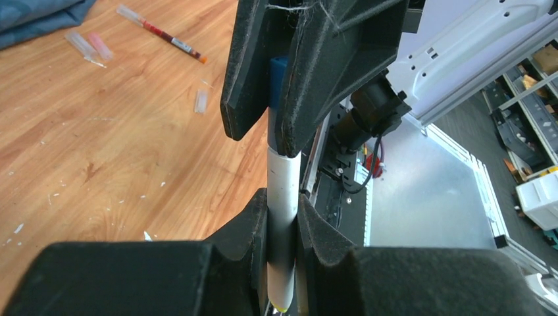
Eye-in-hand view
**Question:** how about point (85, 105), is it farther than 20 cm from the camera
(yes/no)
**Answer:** Yes

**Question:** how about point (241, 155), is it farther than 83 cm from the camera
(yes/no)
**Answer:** No

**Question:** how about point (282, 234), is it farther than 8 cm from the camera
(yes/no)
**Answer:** Yes

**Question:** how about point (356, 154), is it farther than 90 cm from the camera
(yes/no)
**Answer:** No

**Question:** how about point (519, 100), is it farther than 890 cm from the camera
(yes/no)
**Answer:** No

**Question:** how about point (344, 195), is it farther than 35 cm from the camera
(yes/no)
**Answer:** Yes

